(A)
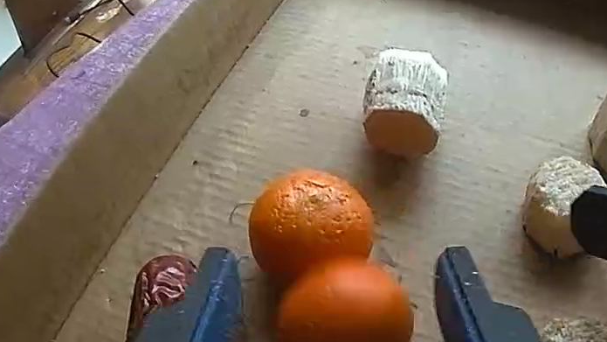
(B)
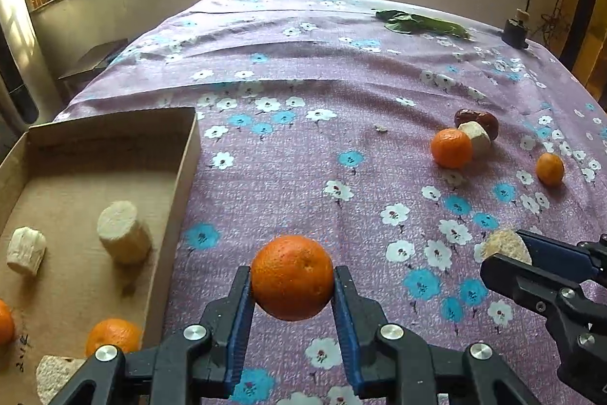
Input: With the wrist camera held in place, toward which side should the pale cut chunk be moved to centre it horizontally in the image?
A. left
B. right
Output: B
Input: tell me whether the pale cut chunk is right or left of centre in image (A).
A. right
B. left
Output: A
